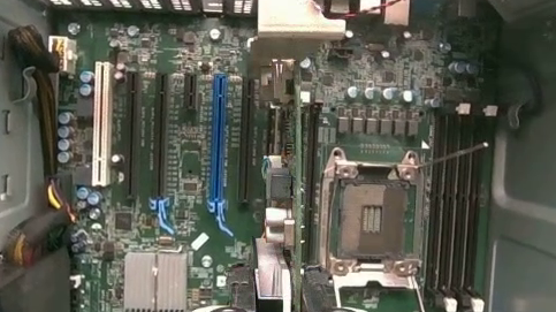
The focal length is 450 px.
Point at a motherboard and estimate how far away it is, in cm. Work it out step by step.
Position in the image: (203, 160)
Edge pixels: (72, 178), (489, 158)
Span in pixels = sqrt((489 - 72)^2 + (178 - 158)^2) = 417 px
Actual span: about 30.7 cm
Depth = focal length * actual span / span in pixels = 450 * 30.7 / 417 = 33.1 cm
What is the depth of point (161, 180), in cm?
31.8
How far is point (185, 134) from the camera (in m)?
0.326
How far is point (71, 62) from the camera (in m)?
0.313
